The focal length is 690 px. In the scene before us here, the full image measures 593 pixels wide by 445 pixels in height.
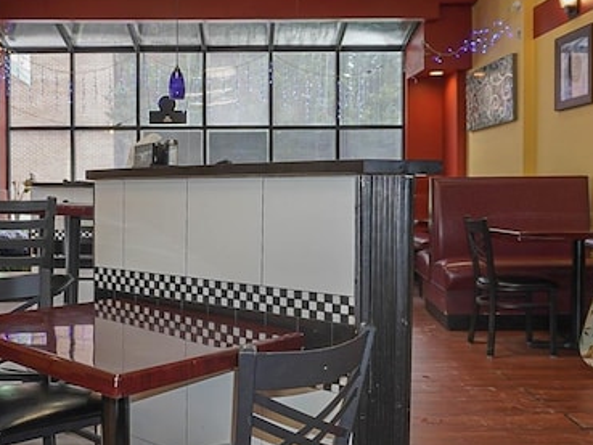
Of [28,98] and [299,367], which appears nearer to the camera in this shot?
[299,367]

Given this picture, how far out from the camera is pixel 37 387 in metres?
2.28

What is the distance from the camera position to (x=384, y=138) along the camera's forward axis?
9.56 meters

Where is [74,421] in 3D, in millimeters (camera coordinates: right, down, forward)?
(-687, 618, 2097)

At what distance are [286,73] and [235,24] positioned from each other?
0.98m

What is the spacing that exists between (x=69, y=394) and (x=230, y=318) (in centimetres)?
58

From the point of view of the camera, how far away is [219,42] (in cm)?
922

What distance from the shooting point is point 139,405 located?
253cm

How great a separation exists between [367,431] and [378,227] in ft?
1.87

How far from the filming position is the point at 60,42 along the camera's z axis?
9028 millimetres

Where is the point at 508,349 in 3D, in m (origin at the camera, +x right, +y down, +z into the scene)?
(1.52, 0.91, 5.18)

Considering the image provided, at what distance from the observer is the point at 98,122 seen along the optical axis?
9141mm

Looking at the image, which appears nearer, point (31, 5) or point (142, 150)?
point (142, 150)

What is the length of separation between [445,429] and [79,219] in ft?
7.16

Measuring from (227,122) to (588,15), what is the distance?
4656mm

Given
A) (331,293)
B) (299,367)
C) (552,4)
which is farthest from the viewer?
(552,4)

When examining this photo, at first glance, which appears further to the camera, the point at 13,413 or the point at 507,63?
the point at 507,63

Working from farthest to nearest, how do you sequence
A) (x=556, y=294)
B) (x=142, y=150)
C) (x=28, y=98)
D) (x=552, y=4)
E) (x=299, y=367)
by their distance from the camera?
1. (x=28, y=98)
2. (x=552, y=4)
3. (x=556, y=294)
4. (x=142, y=150)
5. (x=299, y=367)

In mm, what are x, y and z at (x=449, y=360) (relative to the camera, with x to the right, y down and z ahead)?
(1022, 935, 4817)

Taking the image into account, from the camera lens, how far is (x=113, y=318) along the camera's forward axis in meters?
2.13

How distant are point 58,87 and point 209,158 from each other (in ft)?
7.46

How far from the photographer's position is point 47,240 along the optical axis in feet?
10.6

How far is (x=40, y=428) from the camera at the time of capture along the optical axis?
6.65 ft
